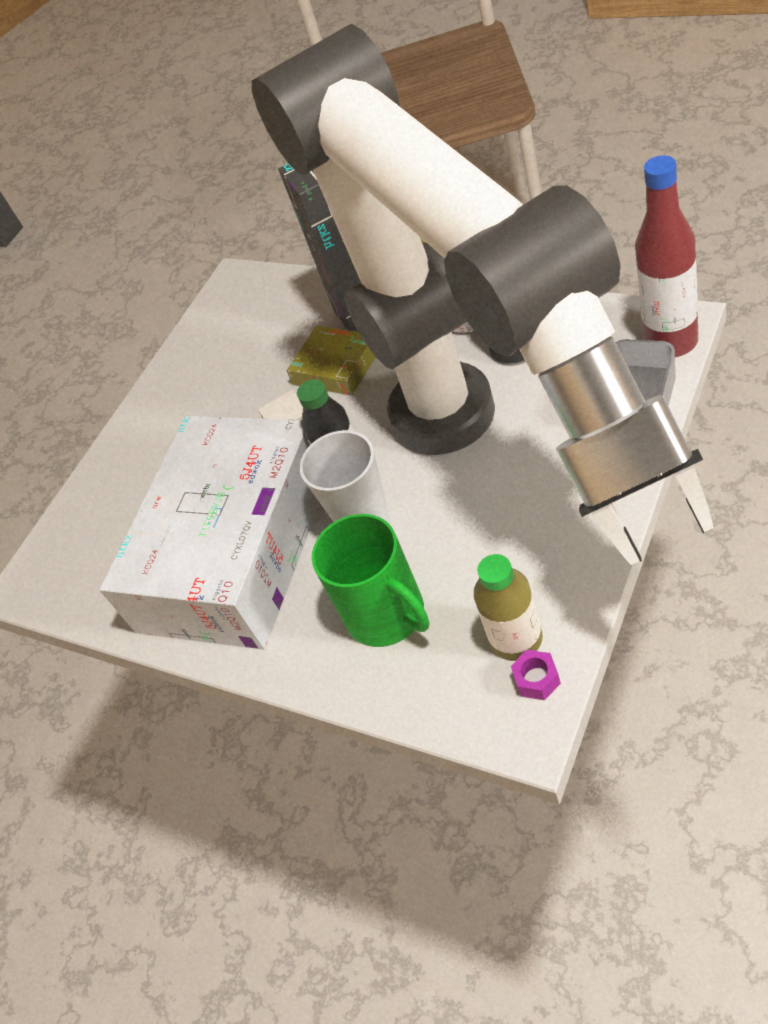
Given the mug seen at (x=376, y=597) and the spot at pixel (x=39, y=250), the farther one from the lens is the spot at pixel (x=39, y=250).
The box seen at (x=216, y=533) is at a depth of 1059 millimetres.
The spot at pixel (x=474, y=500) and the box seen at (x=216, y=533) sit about 273 millimetres from each other.
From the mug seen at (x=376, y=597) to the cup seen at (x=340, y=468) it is 190 millimetres.
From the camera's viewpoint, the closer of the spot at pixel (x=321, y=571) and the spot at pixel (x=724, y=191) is the spot at pixel (x=321, y=571).
